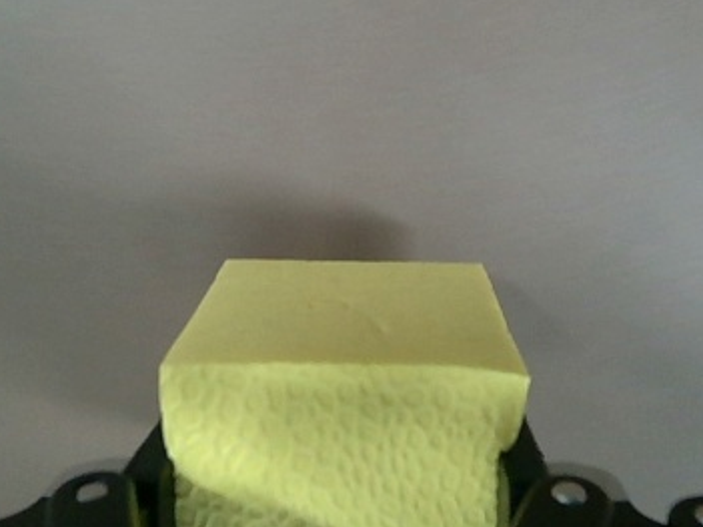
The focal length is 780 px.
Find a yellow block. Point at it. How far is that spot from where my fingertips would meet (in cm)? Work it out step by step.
Where the fingertips would meet: at (348, 450), depth ~ 16.4 cm
Yellow block: at (343, 399), depth ~ 13.1 cm
Forward = object depth - fingertip depth = 13.1 - 16.4 = -3.3 cm
Right of the fingertips ~ 0.1 cm
Down from the fingertips ~ -2.1 cm
Distance = sqrt(forward**2 + right**2 + down**2) = sqrt((-3.3)**2 + 0.1**2 + (-2.1)**2) = 3.9 cm
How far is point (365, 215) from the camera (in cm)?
21.0
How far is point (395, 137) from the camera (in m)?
0.208
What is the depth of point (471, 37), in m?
0.207
